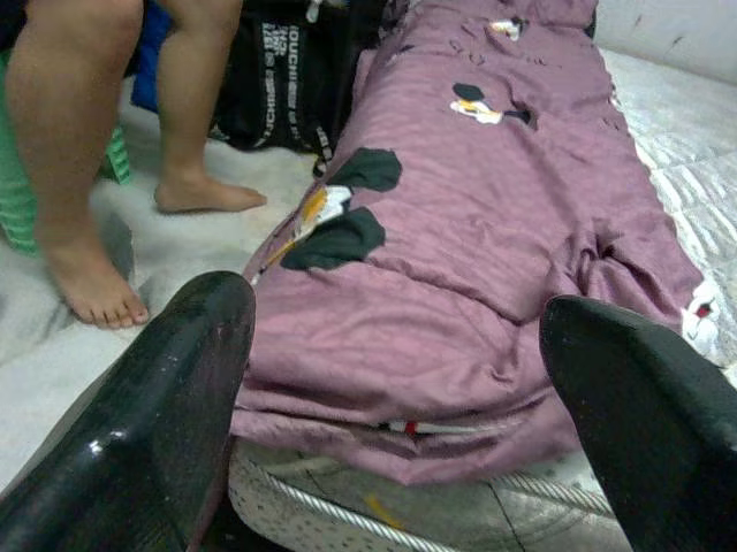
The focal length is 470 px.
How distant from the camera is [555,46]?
3.410 ft

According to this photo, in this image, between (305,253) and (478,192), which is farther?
(478,192)

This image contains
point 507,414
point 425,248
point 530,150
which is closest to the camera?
point 507,414

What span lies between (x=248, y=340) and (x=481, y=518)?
272 millimetres

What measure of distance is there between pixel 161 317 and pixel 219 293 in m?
0.013

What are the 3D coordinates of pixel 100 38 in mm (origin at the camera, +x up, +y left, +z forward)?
(280, 319, 548)

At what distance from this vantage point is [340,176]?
21.62 inches

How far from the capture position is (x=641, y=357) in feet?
0.226

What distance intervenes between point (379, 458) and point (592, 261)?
0.208 m

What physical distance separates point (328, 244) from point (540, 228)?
234 mm

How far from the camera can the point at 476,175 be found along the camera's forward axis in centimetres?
56.1

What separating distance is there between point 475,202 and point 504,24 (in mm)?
749

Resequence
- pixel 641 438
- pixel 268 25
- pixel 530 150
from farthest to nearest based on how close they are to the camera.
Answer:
pixel 268 25 > pixel 530 150 > pixel 641 438

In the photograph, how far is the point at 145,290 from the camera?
887 mm

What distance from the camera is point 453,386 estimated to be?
0.922 feet

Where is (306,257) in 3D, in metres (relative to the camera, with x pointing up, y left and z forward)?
(0.016, 0.056, 0.404)

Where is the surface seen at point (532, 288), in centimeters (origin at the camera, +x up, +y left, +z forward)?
(-1.1, -14.4, 41.7)

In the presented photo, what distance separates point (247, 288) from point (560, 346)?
0.218 feet

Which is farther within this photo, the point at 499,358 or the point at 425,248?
the point at 425,248

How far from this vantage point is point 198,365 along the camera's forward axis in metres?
0.069

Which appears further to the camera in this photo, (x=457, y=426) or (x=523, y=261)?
(x=523, y=261)

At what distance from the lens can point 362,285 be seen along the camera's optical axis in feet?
1.202

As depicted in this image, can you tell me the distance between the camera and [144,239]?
96.9 cm
